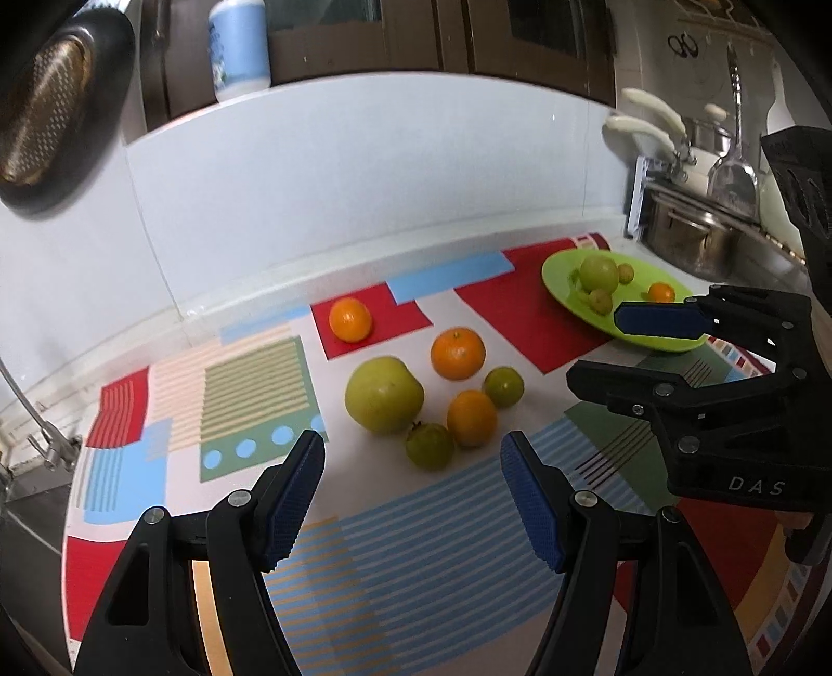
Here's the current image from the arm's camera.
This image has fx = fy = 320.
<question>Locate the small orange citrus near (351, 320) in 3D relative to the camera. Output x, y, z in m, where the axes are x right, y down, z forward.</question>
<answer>-0.054, -0.029, 0.273</answer>
